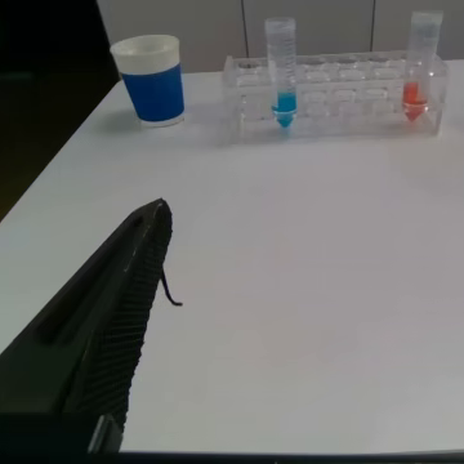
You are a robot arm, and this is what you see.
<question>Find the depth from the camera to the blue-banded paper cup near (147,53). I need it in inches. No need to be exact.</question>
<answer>18 inches</answer>
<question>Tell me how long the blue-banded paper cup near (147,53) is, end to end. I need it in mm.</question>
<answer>103 millimeters</answer>
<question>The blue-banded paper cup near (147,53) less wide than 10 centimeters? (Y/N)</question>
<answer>Y</answer>
